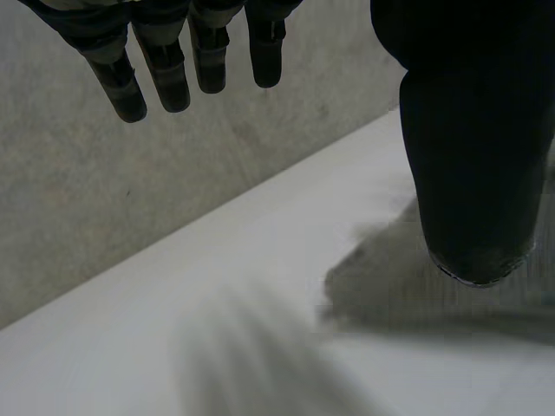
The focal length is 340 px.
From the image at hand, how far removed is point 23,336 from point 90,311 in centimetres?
11.3

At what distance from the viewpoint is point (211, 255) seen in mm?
475

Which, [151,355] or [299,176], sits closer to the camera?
[151,355]

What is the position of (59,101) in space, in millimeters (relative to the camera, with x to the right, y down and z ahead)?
(-334, -167, 514)

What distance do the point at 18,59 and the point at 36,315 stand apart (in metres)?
0.385

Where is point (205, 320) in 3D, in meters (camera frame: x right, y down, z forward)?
(-0.075, 0.112, 0.347)

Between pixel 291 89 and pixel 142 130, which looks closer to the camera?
pixel 142 130

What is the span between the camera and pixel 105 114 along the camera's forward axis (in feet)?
1.787

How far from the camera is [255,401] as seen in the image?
23.4 cm

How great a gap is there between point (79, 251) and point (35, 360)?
0.195m

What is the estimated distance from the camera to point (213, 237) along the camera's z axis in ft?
1.736

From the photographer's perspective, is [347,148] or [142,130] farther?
[347,148]

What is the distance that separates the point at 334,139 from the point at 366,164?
218 millimetres

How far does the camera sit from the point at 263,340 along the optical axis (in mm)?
286

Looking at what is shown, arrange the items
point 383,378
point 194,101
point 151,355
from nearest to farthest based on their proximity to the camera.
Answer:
point 383,378 < point 151,355 < point 194,101

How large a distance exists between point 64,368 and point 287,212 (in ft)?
1.074

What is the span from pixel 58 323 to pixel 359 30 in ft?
2.532

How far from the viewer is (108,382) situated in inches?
12.53

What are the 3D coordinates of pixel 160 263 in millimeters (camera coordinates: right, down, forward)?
(-179, 81, 517)

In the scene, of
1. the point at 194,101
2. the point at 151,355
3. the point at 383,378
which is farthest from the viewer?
the point at 194,101

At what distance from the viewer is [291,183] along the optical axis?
0.604 m

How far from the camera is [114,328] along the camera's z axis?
40.2 centimetres

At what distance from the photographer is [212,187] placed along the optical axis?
64.4 cm
